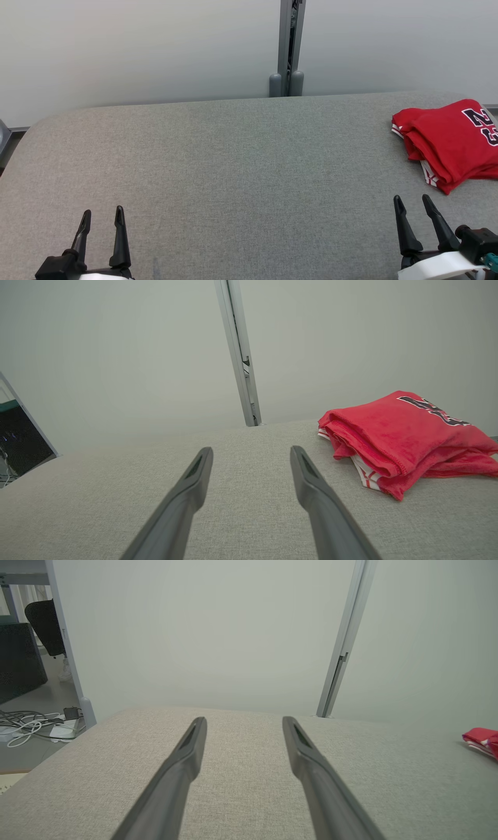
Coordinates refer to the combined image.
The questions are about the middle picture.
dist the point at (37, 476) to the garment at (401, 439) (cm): 79
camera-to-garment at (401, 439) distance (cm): 23
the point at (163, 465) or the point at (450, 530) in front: point at (450, 530)
